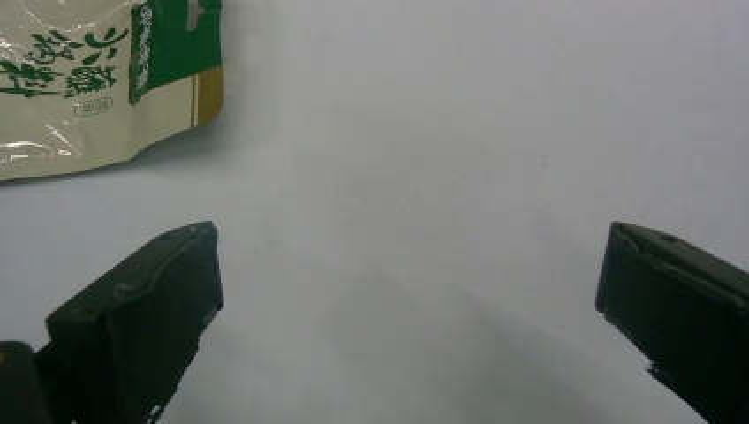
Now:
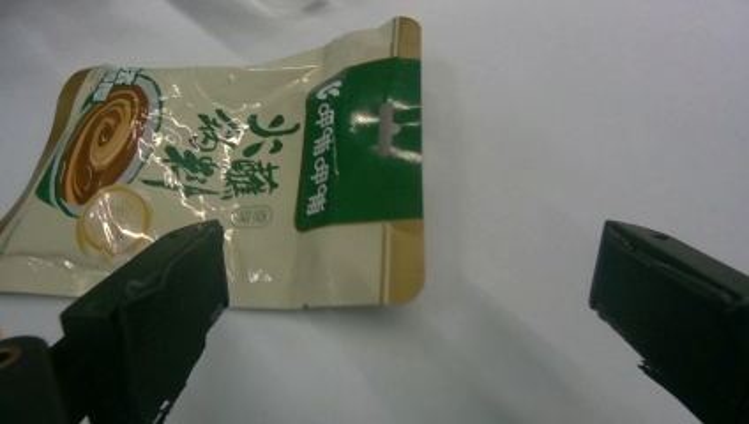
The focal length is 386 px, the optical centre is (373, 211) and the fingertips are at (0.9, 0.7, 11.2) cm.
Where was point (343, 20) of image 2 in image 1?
out of view
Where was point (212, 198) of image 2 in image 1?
[54, 97]
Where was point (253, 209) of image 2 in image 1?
[95, 101]
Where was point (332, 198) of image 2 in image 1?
[154, 70]
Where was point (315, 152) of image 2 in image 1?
[140, 44]
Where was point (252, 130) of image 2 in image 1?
[89, 44]
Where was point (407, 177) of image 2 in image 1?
[208, 41]
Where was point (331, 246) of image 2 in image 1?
[155, 103]
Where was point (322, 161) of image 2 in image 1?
[145, 48]
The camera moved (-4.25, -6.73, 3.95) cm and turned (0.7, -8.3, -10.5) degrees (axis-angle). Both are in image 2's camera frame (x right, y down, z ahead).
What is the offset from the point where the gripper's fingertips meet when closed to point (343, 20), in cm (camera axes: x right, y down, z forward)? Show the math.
In image 1: out of view, so can't triangulate
Estimated depth ≈ 22.3 cm
Right of the camera = (x - centre x) × depth / focal length = (343 - 373) × 22.3 / 386 = -1.7 cm
Down from the camera = (y - centre y) × depth / focal length = (20 - 211) × 22.3 / 386 = -11.0 cm
Offset = (right, down, depth) - fingertips = (-1.7, -11.0, 22.3) - (0.9, 0.7, 11.2) = (-2.6, -11.7, 11.1) cm
If I closed now, would that point be between the fingertips? no
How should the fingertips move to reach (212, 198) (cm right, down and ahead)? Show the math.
In image 1: (54, 97)
Lens distortion: small
Corrected for the turn = (54, 97) rotated by (-0.7, 8.3, 10.5) degrees = (161, 67)
Parallax in y = 67 - 198 = -131 px
Pixels from centre = 67 - 211 = -144 px
Depth = (focal length × move down - pixels from centre × move ahead) / parallax = (386 × (-6.73) - (-144) × 3.95) / (-131) = (-2597.78 - (-568.8)) / (-131) = -2028.98 / (-131) = 15.5 cm
Right of the camera = (x - centre x) × depth / focal length = (212 - 373) × 15.5 / 386 = -6.5 cm
Down from the camera = (y - centre y) × depth / focal length = (198 - 211) × 15.5 / 386 = -0.5 cm
Offset = (right, down, depth) - fingertips = (-6.5, -0.5, 15.5) - (0.9, 0.7, 11.2) = (-7.4, -1.2, 4.3) cm
If I closed now, would that point be between the fingertips? no
